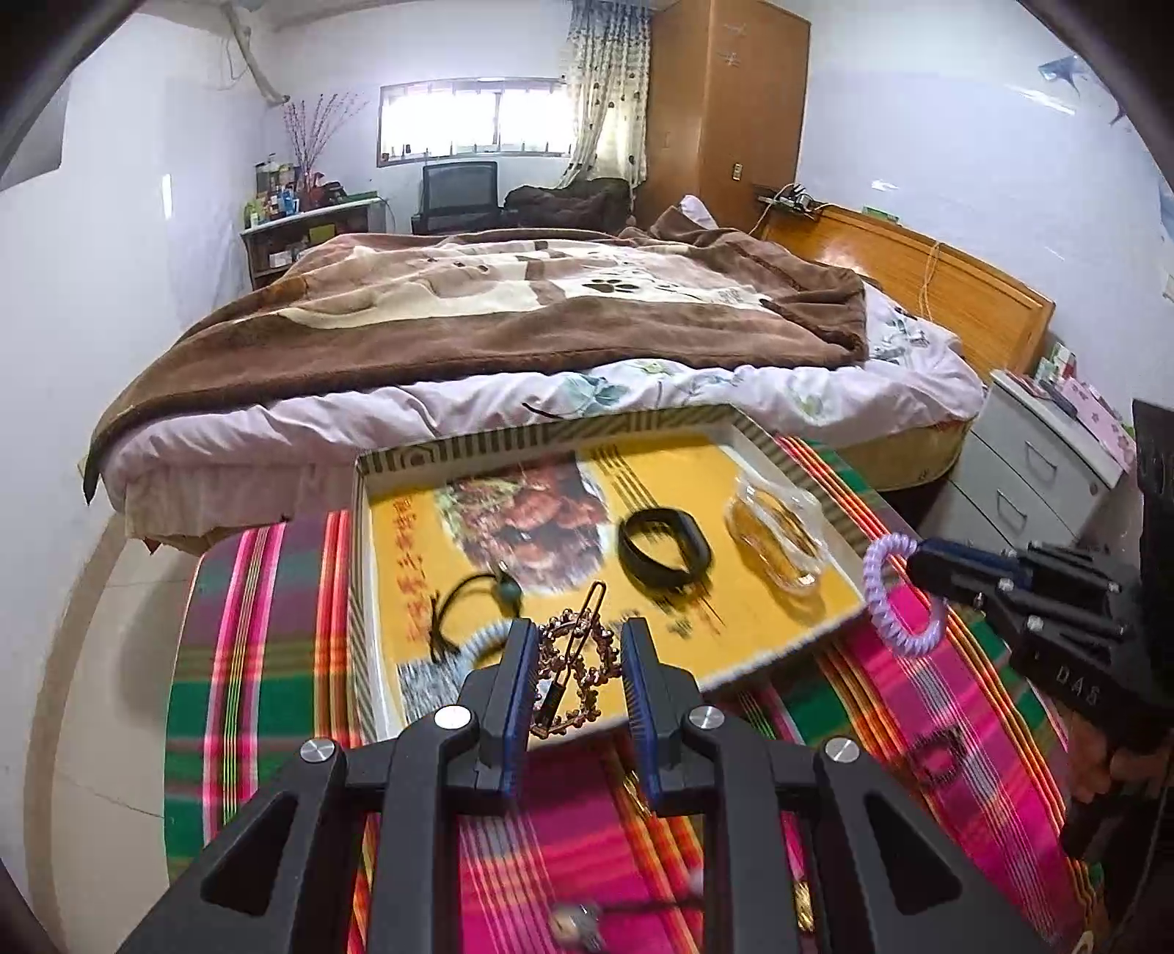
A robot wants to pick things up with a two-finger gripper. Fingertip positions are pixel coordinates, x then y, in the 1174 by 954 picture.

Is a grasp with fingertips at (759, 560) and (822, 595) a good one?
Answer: No

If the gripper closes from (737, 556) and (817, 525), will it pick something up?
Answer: Yes

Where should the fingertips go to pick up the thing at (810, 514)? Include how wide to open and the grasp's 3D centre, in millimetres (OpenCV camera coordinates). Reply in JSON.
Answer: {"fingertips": [[717, 534], [825, 578]], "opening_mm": 83, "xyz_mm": [130, 29, 288]}

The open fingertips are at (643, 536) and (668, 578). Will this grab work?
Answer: No

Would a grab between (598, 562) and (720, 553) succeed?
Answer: Yes

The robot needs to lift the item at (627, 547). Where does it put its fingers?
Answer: [[598, 537], [723, 572]]

